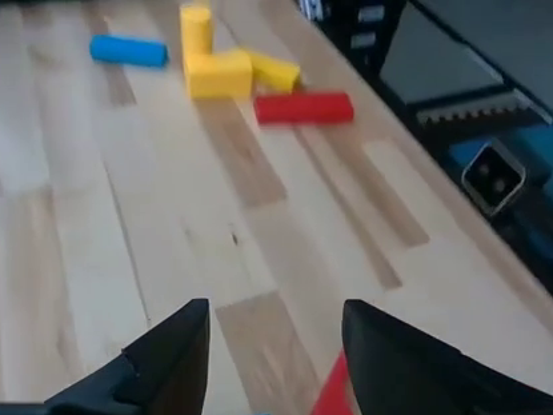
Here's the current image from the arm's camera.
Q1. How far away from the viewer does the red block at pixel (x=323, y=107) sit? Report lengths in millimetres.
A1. 396 millimetres

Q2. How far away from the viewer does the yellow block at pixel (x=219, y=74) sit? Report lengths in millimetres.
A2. 398 millimetres

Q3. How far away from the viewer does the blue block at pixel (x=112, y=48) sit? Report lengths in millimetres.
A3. 430 millimetres

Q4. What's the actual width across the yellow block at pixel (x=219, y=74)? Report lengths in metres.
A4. 0.038 metres

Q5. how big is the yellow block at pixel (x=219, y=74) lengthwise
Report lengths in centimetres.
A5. 6.2 centimetres

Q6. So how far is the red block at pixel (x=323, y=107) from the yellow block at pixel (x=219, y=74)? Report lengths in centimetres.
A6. 10.1 centimetres

